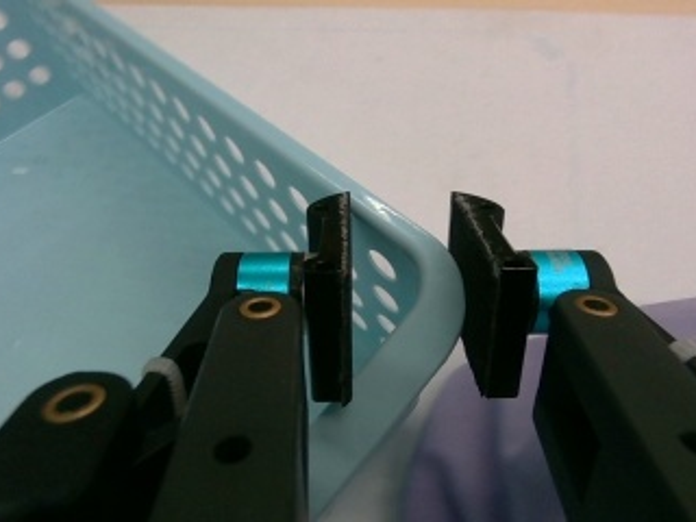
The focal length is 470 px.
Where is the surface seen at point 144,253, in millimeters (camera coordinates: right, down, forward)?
(-89, -3, 209)

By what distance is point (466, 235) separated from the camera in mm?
101

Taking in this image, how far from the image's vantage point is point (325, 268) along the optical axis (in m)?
0.084

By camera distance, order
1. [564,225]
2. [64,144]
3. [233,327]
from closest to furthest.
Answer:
[233,327], [564,225], [64,144]

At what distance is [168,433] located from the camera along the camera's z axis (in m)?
0.063

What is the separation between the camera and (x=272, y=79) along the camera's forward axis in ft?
0.870

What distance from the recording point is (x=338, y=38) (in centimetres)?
27.9

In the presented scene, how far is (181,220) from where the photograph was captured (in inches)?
8.54

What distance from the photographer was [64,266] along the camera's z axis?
0.691ft

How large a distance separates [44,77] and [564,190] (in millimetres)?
273

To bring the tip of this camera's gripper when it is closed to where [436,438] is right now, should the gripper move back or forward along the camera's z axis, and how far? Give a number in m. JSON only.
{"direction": "forward", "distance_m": 0.040}

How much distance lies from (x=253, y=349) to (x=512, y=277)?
0.150 ft

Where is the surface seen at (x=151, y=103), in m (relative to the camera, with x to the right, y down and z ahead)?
(-0.085, -0.068, 0.206)

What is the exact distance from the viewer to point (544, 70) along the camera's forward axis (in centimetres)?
24.4

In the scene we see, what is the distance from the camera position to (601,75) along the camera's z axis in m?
0.237

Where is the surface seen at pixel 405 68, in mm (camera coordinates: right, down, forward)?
(32, -105, 258)

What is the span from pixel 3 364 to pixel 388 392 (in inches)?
6.77

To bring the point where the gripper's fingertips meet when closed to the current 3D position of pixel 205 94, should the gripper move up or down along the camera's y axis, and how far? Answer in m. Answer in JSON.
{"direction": "up", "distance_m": 0.064}

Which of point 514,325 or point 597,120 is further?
point 597,120

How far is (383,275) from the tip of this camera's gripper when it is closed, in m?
0.018

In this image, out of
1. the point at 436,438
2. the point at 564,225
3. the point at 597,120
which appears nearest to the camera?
the point at 436,438

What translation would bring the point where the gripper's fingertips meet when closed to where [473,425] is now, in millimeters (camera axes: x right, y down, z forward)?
(29, 47, 41)

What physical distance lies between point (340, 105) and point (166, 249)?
4.47 inches

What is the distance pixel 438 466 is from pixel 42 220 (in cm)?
20.7

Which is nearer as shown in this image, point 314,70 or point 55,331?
point 55,331

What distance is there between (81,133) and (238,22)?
120mm
